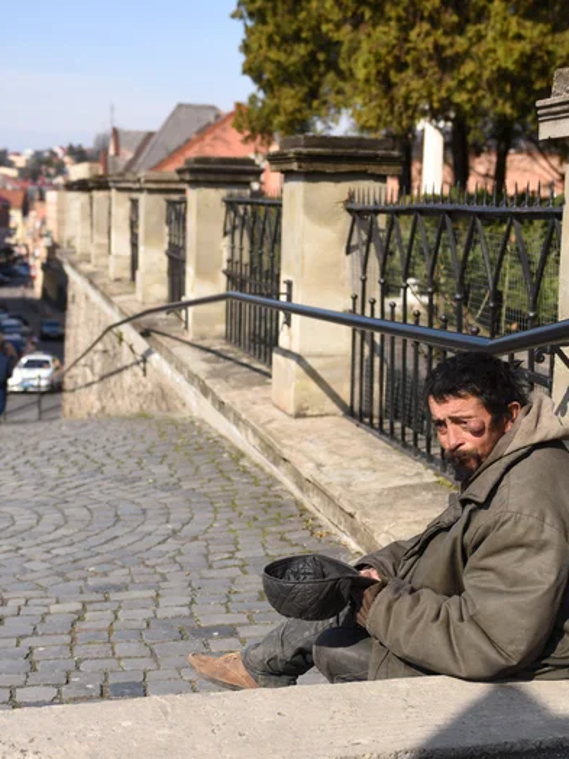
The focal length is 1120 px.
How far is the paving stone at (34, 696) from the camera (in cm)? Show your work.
Opposite edges: (15, 696), (57, 695)
Real size ≈ 14.4 cm
Size in pixels = √((57 - 15)² + (696 - 695)²) = 42 px
Distance = focal length × real size / size in pixels = 1120 × 14.4 / 42 = 384.0 cm
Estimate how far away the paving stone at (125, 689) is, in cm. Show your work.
Opposite edges: (109, 690), (145, 688)
Real size ≈ 12.8 cm
Size in pixels = √((145 - 109)² + (690 - 688)²) = 36 px
Distance = focal length × real size / size in pixels = 1120 × 12.8 / 36 = 398.2 cm
